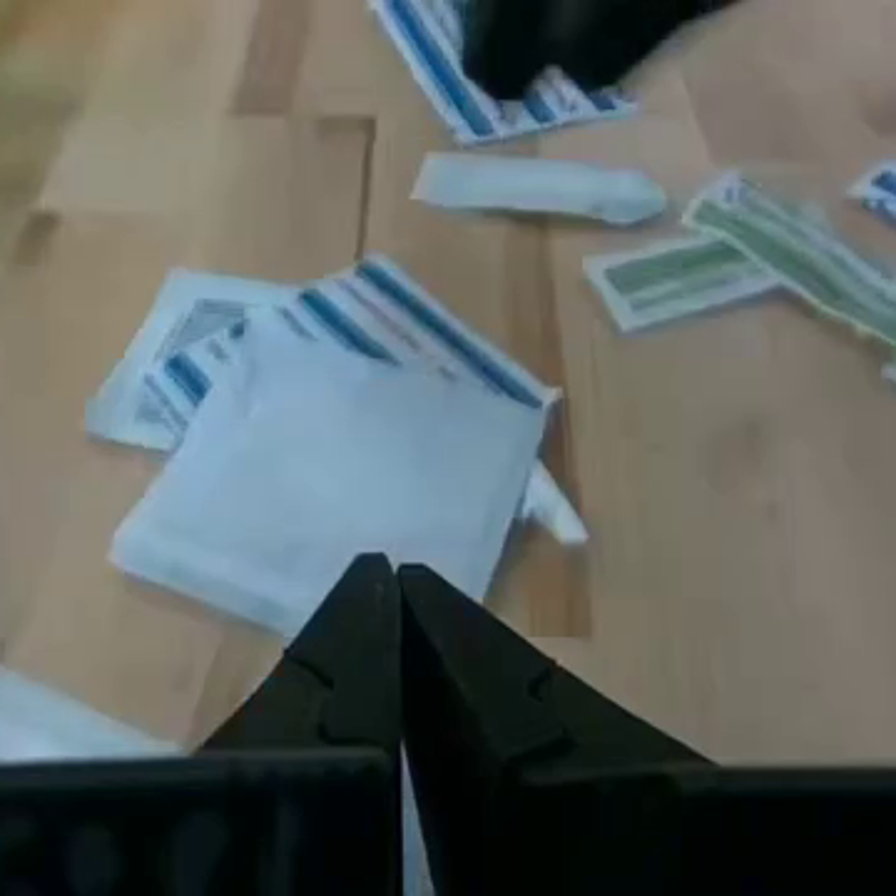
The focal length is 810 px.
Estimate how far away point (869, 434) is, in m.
0.150
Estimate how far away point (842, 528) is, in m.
0.139
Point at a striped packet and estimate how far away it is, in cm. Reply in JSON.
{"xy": [680, 277], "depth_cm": 17.8}
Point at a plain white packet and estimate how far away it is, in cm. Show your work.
Pixel: (349, 456)
Edges: (185, 441), (499, 552)
Size in pixels = sqrt((499 - 185)^2 + (552 - 441)^2) = 333 px
Real size: about 6.3 cm
Depth = focal length * real size / size in pixels = 810 * 6.3 / 333 = 15.3 cm
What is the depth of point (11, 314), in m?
0.184
